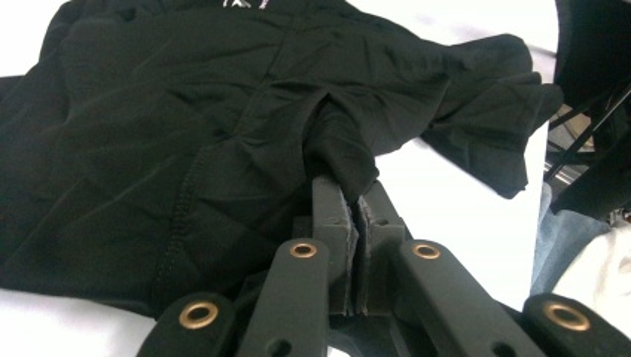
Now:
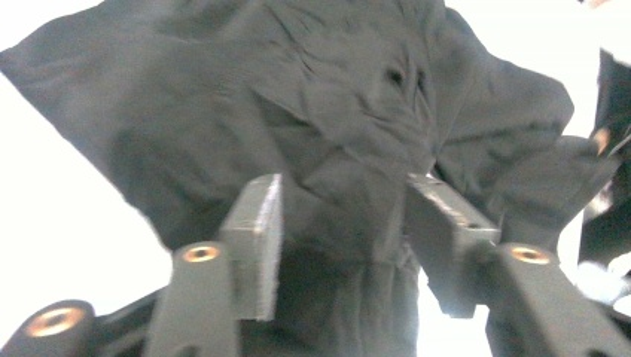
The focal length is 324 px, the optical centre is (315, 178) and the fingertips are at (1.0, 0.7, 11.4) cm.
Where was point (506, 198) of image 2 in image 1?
[466, 130]
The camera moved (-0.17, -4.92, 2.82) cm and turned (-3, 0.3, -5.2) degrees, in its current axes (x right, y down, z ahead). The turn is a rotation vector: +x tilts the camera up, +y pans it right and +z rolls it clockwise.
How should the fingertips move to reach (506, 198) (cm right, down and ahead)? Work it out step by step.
In image 1: (466, 130)
Lens distortion: small
Corrected for the turn = (466, 130) rotated by (3, -0.3, 5.2) degrees = (470, 127)
Parallax in y = 127 - 198 = -71 px
Pixels from centre = 127 - 178 = -51 px
Depth = (focal length * move down - pixels from centre * move ahead) / parallax = (324 * (-4.92) - (-51) * 2.82) / (-71) = (-1594.08 - (-143.82)) / (-71) = -1450.26 / (-71) = 20.4 cm
Right of the camera = (x - centre x) * depth / focal length = (506 - 315) * 20.4 / 324 = 12.0 cm
Down from the camera = (y - centre y) * depth / focal length = (198 - 178) * 20.4 / 324 = 1.3 cm
From the fingertips = (right, down, depth) - fingertips = (12.0, 1.3, 20.4) - (1.0, 0.7, 11.4) = (11.0, 0.6, 9.0) cm
Between the fingers? no
